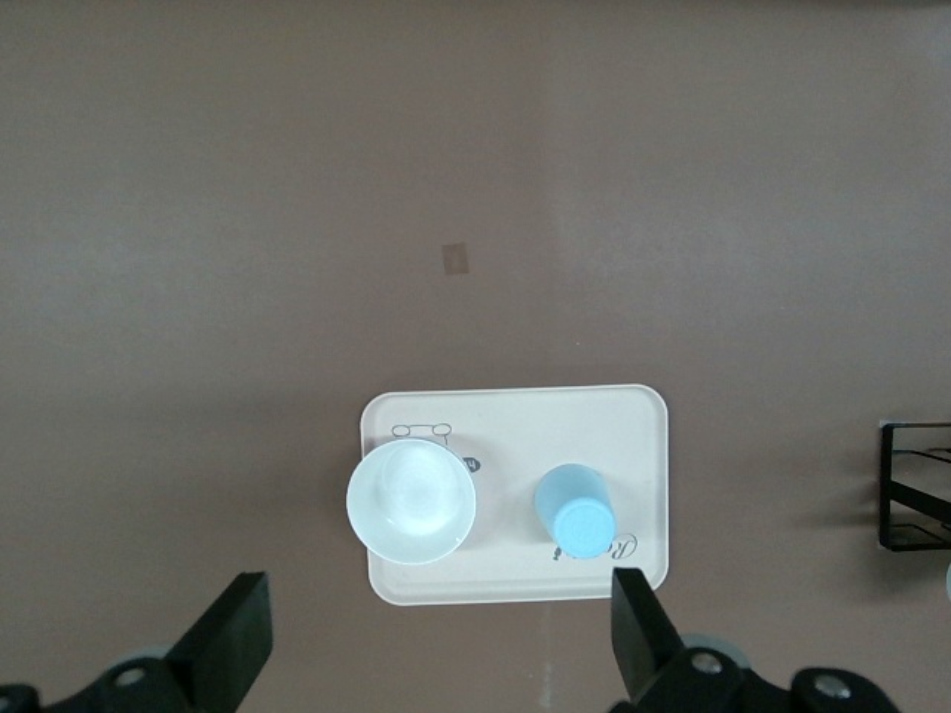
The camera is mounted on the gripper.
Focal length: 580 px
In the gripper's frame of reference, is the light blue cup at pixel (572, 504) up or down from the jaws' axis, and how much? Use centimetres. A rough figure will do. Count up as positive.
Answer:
-9
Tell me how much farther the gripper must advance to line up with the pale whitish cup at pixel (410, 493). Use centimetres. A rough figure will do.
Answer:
40
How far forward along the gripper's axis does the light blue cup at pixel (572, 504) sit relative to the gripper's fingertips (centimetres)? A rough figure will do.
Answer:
34
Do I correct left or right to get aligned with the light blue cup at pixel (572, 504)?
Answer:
right
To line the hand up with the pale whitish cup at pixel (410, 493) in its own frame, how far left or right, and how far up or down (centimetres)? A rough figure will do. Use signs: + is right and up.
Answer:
(-6, -10)
